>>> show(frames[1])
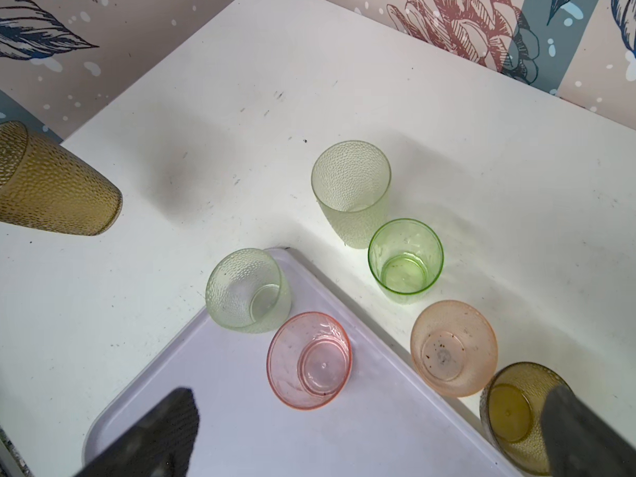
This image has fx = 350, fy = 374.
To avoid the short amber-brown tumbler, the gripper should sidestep right.
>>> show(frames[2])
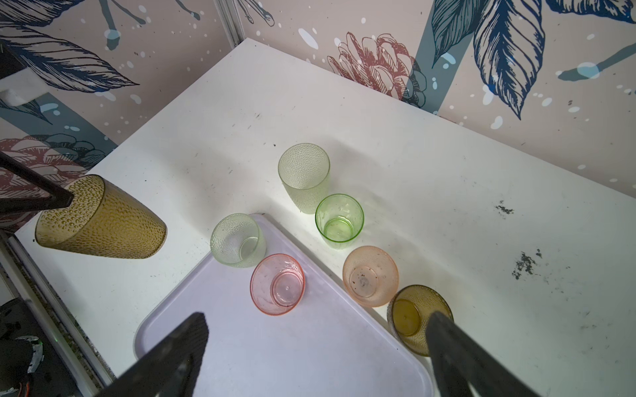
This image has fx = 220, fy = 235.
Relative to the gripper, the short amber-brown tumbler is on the left.
